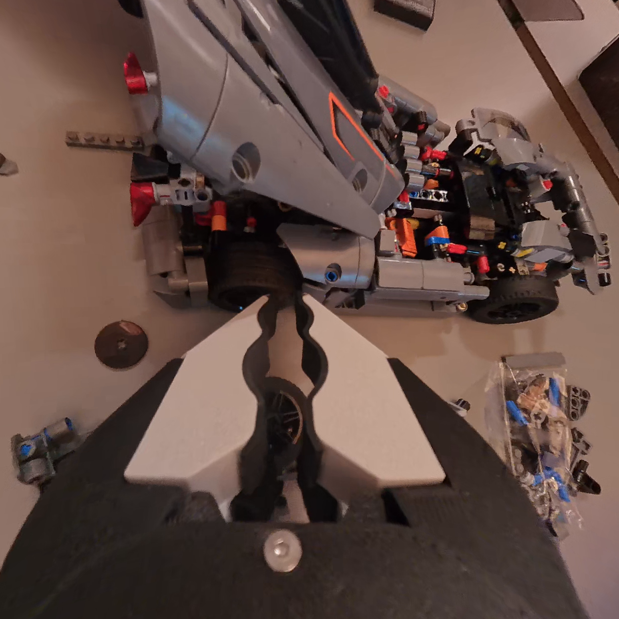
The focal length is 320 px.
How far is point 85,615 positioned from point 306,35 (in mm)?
146

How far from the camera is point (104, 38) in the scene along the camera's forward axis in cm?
20.8

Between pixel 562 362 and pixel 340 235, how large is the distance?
18.9cm

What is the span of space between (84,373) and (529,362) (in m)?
0.26

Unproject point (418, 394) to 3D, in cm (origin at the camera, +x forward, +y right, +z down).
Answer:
(8.4, 2.7, 2.2)

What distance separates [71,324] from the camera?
0.15m

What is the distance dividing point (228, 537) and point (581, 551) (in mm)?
244

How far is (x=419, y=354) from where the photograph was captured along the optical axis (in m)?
0.20

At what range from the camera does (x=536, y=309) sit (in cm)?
20.2

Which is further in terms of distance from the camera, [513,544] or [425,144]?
[425,144]

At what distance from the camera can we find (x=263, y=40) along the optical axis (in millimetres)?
94

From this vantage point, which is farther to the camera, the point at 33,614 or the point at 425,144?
the point at 425,144

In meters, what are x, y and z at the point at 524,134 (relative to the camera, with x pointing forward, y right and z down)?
(0.217, 0.131, -0.107)

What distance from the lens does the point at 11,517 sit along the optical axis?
0.12 m

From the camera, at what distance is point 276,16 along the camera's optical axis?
9.8cm

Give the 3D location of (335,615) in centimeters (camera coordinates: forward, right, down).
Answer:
(4.1, 0.3, 4.1)

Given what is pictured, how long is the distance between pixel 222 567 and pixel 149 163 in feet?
0.51

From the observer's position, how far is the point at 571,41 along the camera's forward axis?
1.199 ft

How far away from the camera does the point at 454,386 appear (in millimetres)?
202

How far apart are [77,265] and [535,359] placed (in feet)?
0.93
